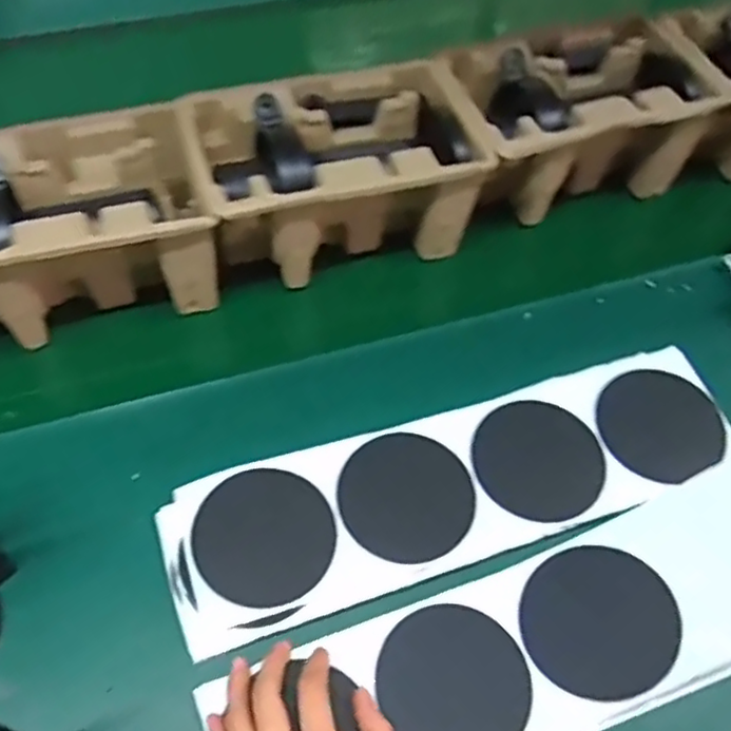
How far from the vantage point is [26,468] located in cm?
49.0

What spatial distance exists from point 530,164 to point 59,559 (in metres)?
0.480

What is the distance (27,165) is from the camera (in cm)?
54.2

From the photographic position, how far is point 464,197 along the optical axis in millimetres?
590

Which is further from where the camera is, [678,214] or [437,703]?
[678,214]

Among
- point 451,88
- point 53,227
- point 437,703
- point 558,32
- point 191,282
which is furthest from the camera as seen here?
point 558,32

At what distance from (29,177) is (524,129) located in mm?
394

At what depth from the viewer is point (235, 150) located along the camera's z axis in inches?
23.74

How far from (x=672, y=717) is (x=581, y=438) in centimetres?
19.2

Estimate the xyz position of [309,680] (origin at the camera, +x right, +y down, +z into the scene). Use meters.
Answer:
(-0.032, 0.179, 0.395)

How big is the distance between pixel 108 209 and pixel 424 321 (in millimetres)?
305

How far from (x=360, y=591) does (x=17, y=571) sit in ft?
0.750

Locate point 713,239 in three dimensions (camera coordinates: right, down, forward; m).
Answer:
(0.355, -0.128, 0.745)

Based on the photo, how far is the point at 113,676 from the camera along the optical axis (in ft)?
1.403

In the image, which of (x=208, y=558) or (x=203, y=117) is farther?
(x=203, y=117)

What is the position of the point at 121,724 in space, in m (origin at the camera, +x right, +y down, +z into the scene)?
(-0.145, 0.214, 0.410)

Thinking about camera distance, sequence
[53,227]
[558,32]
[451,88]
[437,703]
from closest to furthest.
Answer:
[437,703]
[53,227]
[451,88]
[558,32]

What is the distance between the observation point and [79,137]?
0.565 metres

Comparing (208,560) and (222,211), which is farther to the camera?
(222,211)

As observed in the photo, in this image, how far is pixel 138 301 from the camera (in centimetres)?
61.3

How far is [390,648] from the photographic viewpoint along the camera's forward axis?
43.9 cm

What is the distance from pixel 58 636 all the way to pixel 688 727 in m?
0.398

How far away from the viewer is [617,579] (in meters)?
0.449
